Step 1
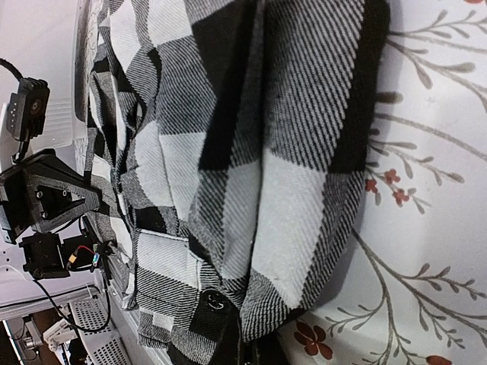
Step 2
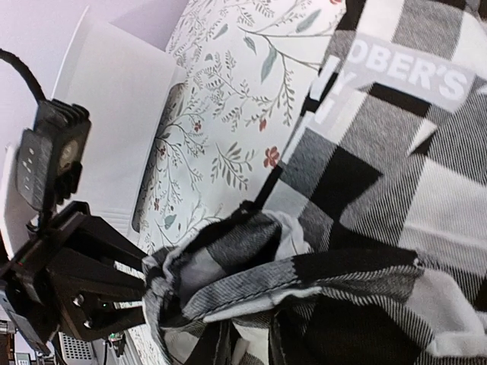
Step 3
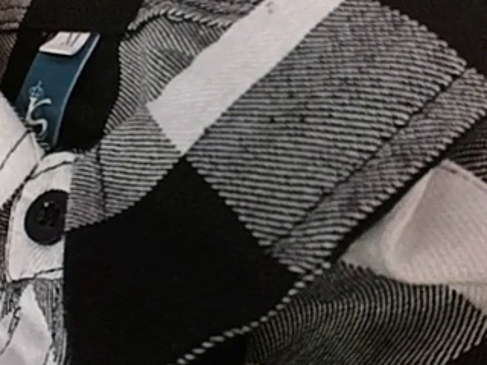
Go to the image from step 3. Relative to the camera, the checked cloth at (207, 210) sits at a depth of 7.6 cm.
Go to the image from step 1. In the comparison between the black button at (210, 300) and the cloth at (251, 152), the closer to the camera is the cloth.
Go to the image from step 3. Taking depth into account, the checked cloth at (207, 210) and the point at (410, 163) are 3.0 cm apart.
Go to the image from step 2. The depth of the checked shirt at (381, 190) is 10.1 cm.
